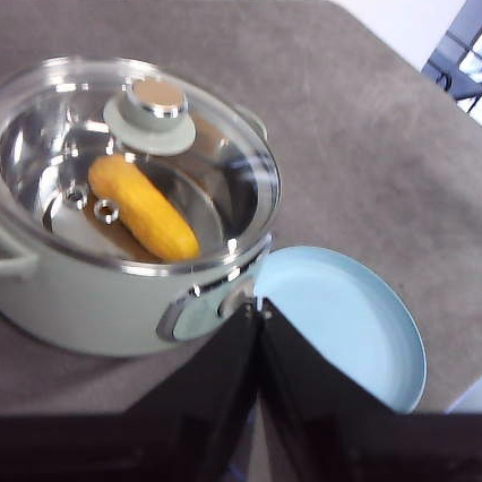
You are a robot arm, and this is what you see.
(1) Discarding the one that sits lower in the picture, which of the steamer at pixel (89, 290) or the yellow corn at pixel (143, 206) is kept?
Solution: the yellow corn
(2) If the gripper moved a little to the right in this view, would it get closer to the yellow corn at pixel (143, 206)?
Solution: no
